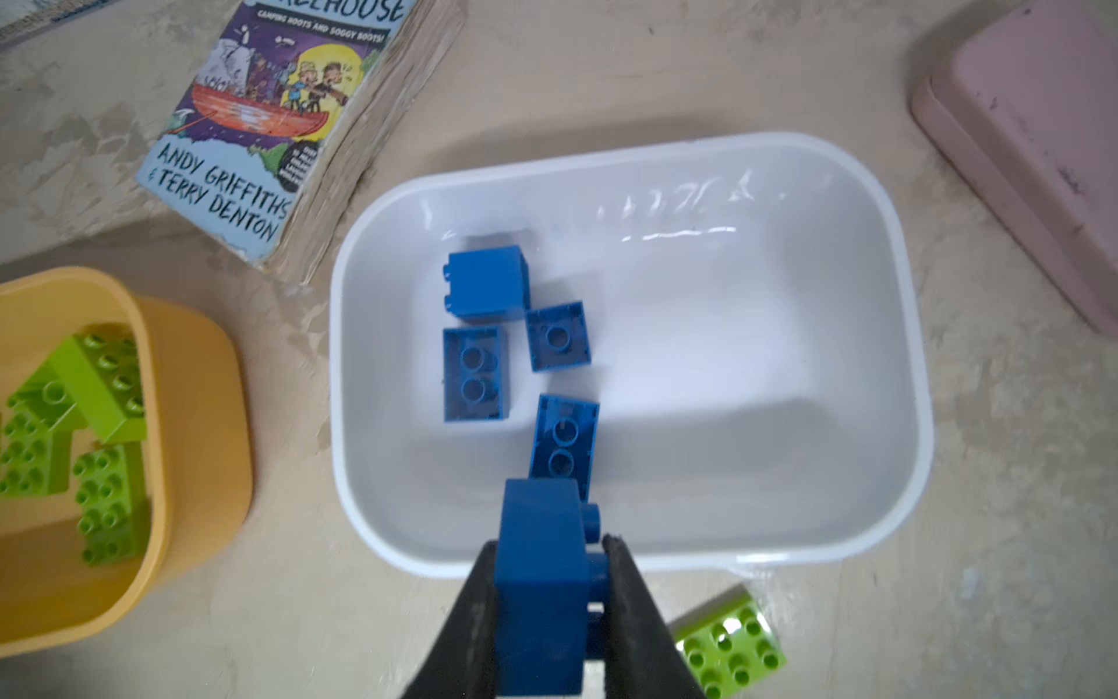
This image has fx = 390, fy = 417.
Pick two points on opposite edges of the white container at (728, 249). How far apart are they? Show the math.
Real size ≈ 24.4 cm
Edge pixels: (330, 373), (920, 340)
Size in pixels = √((920 - 330)² + (373 - 340)²) = 591 px
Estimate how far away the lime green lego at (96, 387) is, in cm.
22.7
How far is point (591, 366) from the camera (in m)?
0.229
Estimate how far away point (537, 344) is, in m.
0.213
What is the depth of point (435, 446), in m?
0.228
